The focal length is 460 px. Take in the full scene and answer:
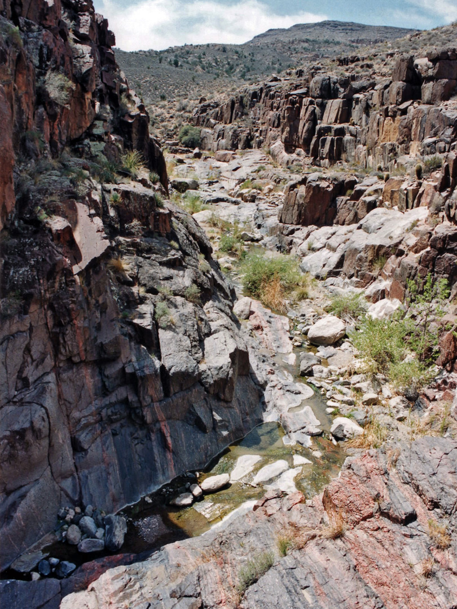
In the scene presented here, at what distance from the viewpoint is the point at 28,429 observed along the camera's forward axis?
6.10 metres

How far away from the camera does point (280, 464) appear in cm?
800

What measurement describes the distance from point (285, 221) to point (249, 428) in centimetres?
1421

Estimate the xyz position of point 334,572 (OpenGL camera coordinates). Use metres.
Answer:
(1.11, -2.80, -4.77)

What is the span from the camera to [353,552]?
496cm

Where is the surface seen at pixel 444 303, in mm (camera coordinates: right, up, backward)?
(5340, 21, -11273)

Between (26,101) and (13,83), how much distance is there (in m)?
0.63

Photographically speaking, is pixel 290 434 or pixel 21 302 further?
pixel 290 434

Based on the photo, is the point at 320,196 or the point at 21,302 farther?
the point at 320,196

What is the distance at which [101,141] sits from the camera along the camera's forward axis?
11.5 metres

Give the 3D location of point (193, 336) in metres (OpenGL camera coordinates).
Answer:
(-0.70, -0.64, -9.06)

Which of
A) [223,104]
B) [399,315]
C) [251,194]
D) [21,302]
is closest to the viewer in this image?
[21,302]

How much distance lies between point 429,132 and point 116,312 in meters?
21.2

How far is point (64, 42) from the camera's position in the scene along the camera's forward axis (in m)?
10.6

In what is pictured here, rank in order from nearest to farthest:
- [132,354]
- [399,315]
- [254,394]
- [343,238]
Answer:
[132,354] < [254,394] < [399,315] < [343,238]

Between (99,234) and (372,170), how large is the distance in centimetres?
2081

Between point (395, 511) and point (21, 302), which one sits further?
point (21, 302)

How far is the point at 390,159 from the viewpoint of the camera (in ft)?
81.2

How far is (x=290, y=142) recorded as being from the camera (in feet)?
116

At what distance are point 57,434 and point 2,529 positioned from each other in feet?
4.37

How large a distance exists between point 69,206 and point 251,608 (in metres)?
6.25

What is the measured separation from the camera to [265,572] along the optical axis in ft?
15.9

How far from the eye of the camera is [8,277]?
643 cm
